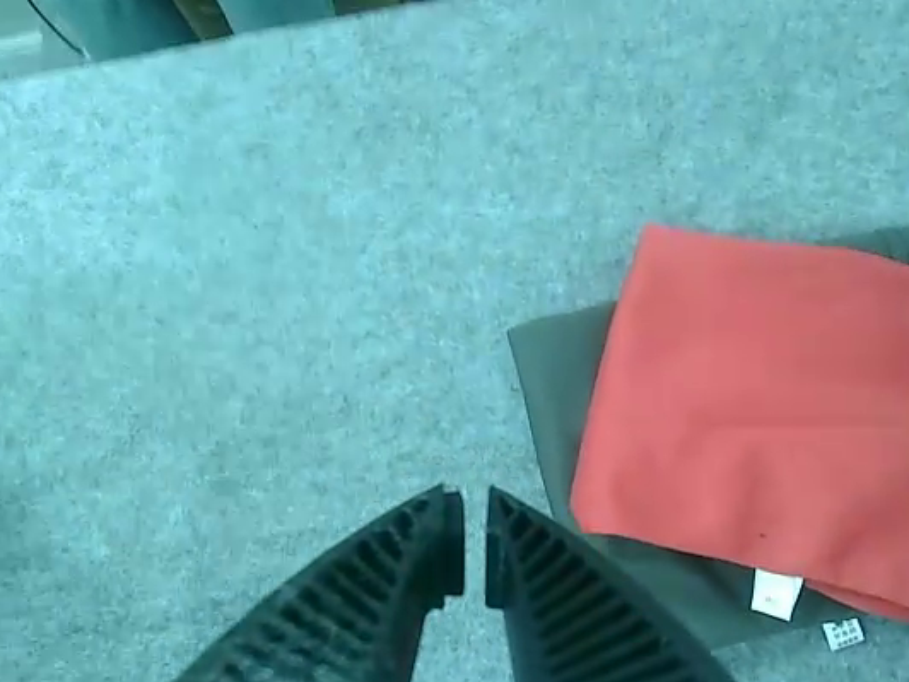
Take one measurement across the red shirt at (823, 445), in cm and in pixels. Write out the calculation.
Actual span ~ 13.6 cm
Endpoints: (786, 576), (879, 253)
Span in pixels = sqrt((879 - 786)**2 + (576 - 253)**2) = 336 px
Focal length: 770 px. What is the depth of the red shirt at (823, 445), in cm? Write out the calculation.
Distance from the camera = focal length * actual span / span in pixels = 770 * 13.6 / 336 = 31.2 cm
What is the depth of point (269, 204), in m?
0.39
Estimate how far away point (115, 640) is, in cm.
34.7
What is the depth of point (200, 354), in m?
0.38
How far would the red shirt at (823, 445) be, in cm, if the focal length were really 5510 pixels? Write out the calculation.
Distance from the camera = focal length * actual span / span in pixels = 5510 * 13.6 / 336 = 223.0 cm
